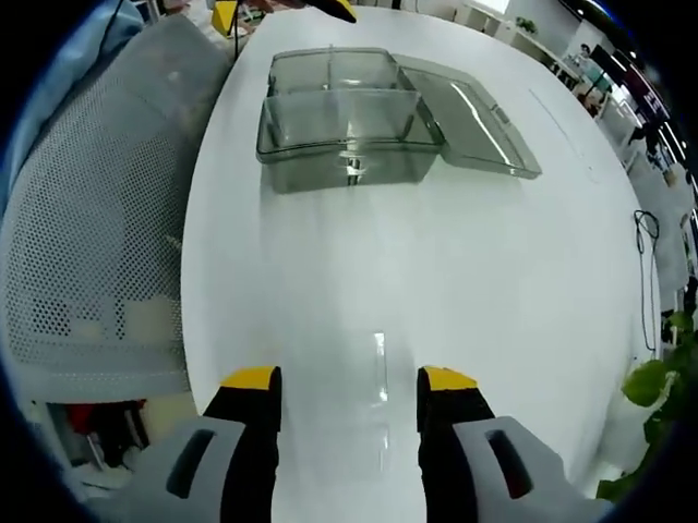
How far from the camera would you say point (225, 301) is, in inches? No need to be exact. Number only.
5
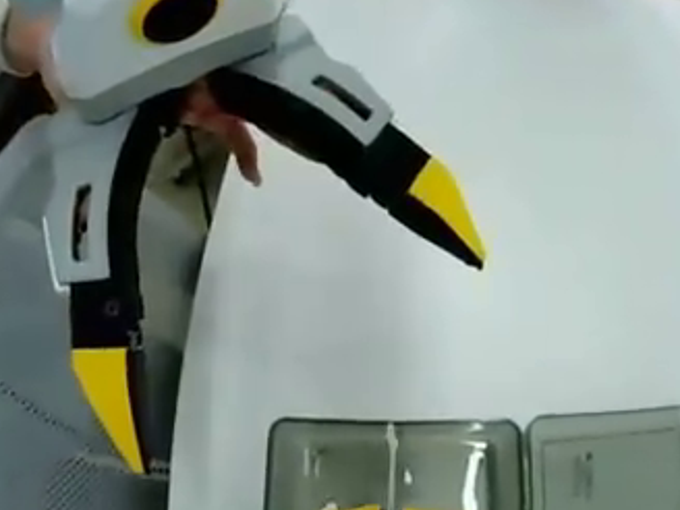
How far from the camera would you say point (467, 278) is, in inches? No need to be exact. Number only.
10
